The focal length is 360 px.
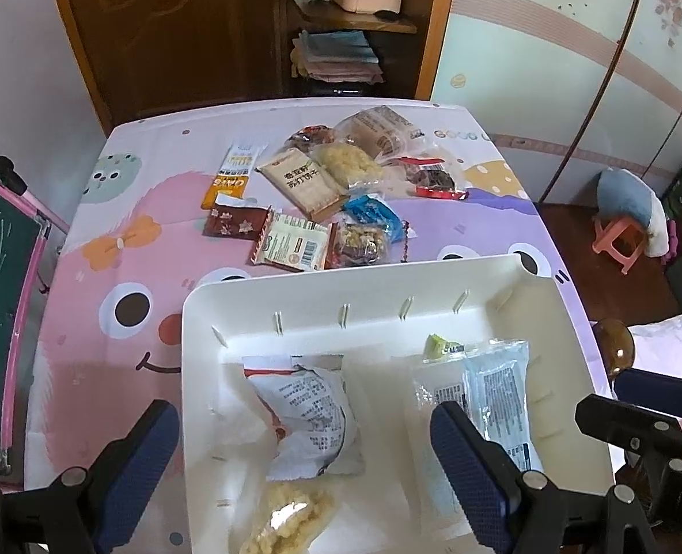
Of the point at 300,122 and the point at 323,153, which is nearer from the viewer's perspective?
the point at 323,153

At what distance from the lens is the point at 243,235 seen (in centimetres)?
37.2

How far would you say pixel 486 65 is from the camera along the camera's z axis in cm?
87.7

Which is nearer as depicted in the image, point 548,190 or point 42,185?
point 42,185

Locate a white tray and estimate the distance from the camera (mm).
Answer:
(360, 288), 290 mm

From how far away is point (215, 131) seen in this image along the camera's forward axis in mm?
495

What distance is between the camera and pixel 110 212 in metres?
0.39

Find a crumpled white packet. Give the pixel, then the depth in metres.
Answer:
[308, 414], 0.225 metres

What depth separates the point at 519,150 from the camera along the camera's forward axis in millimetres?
1194

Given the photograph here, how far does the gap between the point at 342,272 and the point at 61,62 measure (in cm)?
152.4

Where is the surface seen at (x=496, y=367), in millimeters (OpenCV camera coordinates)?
(131, 72, 268)

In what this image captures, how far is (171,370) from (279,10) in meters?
1.41

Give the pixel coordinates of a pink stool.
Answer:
(618, 242)

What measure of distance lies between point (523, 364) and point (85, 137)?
169.0 centimetres

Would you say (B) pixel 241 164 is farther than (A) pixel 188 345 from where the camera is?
Yes

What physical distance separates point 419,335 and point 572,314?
0.22 metres

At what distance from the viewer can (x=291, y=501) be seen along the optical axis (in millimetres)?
215

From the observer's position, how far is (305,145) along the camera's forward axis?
447 millimetres

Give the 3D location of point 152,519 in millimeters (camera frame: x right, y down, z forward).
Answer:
(-154, 202, 214)

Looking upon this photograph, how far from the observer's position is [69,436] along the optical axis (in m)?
0.24
